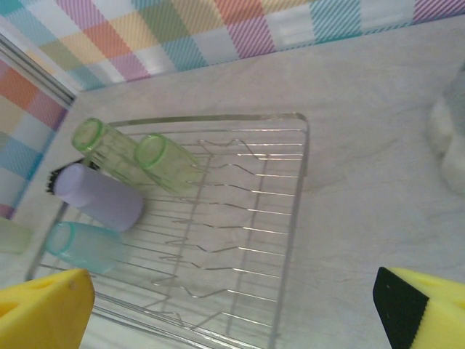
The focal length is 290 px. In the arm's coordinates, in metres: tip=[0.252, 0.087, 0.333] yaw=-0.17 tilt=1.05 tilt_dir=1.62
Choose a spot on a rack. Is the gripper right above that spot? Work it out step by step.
Rack: pixel (199, 280)
Going straight down, the gripper lands at: (326, 332)
Offset right in the image ≈ -0.180 m
Offset up in the image ≈ 0.077 m
Image right, in the arm's axes = (cos(yaw), sin(yaw)) = (cos(-0.17), sin(-0.17)) = (0.986, -0.169)
Image up, in the arm's axes = (-sin(yaw), cos(yaw)) = (0.169, 0.986)
Move = offset right × image right + offset up × image up = -0.180 × (0.986, -0.169) + 0.077 × (0.169, 0.986) = (-0.164, 0.106) m
Target = tip + move = (0.252, 0.087) + (-0.164, 0.106) = (0.088, 0.193) m
Distance to move = √((-0.164)² + 0.106²) = 0.195 m
Lined up (within 0.02 m)? 0.195 ≥ 0.02, so no
